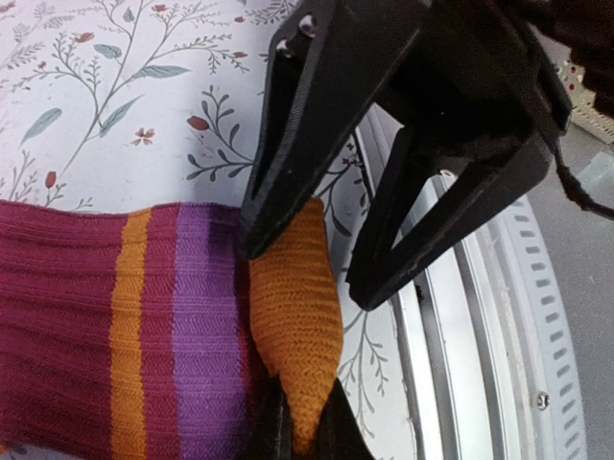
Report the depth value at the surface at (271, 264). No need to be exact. 9 centimeters
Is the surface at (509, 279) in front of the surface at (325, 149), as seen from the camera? no
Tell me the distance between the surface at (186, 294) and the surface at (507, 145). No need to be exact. 10 centimeters
